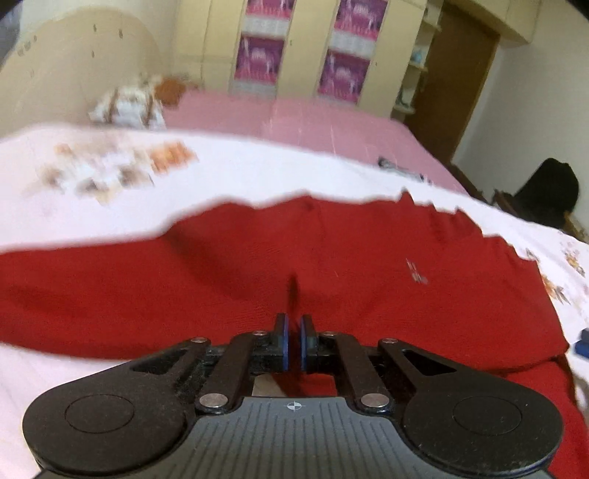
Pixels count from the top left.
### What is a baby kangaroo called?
A joey

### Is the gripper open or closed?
Nearly closed

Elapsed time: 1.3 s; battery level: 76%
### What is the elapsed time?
The elapsed time is 1.3 s.

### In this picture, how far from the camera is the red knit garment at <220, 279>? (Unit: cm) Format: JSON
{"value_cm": 19}

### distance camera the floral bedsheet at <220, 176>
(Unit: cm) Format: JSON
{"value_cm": 30}

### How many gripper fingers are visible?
Two gripper fingers are visible.

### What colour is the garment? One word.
Red

